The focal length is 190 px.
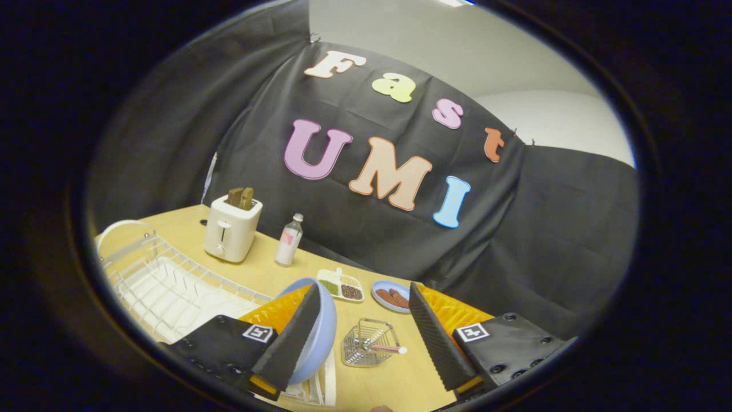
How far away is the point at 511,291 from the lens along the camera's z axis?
75.5 centimetres

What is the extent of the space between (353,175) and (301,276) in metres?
0.577

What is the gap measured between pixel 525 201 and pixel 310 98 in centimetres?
155.4

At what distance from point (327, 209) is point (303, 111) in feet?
2.037

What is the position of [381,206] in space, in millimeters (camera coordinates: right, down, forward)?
(64, -40, 923)

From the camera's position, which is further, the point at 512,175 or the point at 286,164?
the point at 512,175

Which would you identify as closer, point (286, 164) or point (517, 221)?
point (286, 164)

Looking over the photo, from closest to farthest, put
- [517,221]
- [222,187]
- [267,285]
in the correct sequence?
1. [267,285]
2. [222,187]
3. [517,221]

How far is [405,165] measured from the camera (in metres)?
0.922

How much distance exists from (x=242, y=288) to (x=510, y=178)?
4.990ft

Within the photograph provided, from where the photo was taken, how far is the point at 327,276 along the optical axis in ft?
1.942

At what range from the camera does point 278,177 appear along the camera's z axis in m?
0.834

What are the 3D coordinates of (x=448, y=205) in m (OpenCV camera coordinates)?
(0.442, -0.049, 0.977)

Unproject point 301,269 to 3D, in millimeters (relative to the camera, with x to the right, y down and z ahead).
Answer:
(-234, 221, 592)

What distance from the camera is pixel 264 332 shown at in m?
0.060

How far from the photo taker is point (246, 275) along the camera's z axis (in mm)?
419

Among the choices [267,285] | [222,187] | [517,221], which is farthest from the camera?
[517,221]

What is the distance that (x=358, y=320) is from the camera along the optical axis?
1.438ft

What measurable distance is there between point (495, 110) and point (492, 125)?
115.3 centimetres

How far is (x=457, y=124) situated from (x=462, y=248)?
2.907ft

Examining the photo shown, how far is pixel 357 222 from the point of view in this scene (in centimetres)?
91.3

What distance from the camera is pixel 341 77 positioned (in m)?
0.802
